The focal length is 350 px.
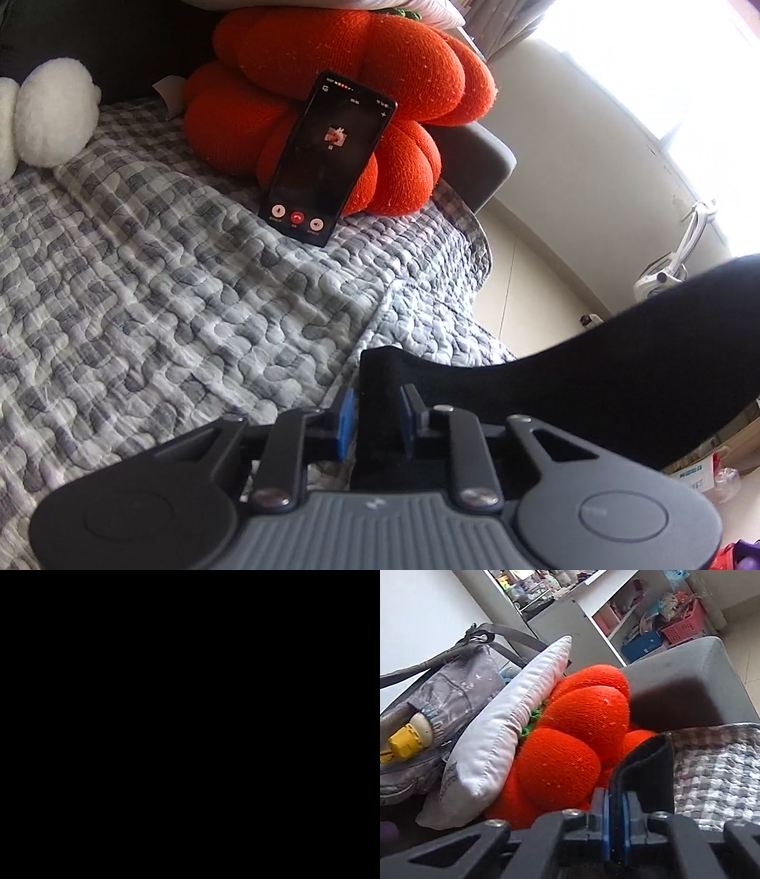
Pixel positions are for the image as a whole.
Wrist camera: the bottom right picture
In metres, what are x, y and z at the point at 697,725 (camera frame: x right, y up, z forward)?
(0.246, -0.002, 0.656)

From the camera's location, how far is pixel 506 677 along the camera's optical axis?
0.70m

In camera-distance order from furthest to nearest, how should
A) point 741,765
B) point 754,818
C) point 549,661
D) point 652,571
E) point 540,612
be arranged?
1. point 652,571
2. point 540,612
3. point 549,661
4. point 741,765
5. point 754,818

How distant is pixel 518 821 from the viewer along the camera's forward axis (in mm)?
542

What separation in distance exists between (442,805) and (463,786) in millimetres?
138

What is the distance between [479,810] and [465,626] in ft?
2.87

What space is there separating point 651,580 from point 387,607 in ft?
4.40

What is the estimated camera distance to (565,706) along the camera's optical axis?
56.7cm

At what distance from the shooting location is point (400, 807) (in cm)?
72.5

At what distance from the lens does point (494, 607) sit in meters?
1.29

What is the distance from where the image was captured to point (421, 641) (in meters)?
1.10

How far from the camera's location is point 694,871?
0.06 meters

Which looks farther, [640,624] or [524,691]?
[640,624]

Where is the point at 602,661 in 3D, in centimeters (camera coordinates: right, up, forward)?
(11.1, 22.1, 123.4)

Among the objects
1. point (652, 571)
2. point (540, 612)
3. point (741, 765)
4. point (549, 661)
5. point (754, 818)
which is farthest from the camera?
point (652, 571)

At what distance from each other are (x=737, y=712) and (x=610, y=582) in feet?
2.70

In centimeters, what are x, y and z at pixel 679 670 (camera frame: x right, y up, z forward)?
(20.7, 10.2, 64.5)

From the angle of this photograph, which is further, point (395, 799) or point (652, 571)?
point (652, 571)

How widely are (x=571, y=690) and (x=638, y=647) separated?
137.7cm

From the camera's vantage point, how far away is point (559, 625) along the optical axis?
1212 millimetres

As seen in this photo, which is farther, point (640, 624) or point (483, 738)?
point (640, 624)

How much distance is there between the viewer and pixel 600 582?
122.9 cm

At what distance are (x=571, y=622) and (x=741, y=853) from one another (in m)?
1.18
